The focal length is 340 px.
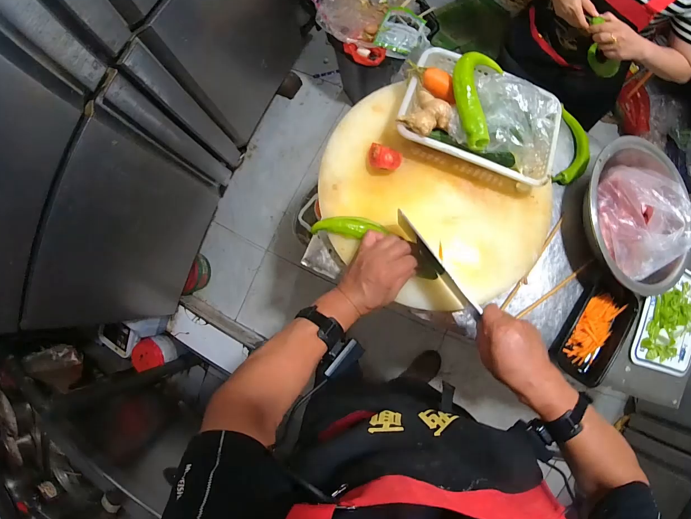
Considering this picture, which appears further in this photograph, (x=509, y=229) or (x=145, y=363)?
(x=145, y=363)

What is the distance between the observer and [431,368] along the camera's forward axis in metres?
1.264

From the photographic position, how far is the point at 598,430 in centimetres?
29.6

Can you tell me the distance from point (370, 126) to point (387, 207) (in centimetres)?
14.7

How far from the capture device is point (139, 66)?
567mm

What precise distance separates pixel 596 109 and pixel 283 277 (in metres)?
1.293

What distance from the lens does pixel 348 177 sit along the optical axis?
1.829 feet

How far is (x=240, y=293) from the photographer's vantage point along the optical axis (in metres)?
1.429

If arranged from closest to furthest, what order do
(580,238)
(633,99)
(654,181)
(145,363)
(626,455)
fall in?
(626,455), (654,181), (580,238), (145,363), (633,99)

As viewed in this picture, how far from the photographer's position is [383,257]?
1.569ft

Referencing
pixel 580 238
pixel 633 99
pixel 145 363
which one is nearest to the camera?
pixel 580 238

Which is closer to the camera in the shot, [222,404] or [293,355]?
[222,404]

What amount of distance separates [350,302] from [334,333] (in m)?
0.052

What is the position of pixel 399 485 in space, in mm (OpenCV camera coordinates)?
(40, 203, 256)

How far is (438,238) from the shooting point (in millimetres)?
545

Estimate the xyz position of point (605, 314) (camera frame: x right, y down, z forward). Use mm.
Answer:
(496, 119, 519)

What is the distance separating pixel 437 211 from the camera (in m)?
0.548

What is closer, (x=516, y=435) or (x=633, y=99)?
(x=516, y=435)

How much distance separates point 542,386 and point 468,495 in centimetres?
16.5

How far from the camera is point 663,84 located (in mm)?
1226

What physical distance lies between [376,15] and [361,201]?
83.6 cm

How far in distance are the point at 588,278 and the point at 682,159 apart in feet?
5.449

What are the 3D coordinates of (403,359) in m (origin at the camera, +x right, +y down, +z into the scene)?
(0.211, 0.384, 1.260)
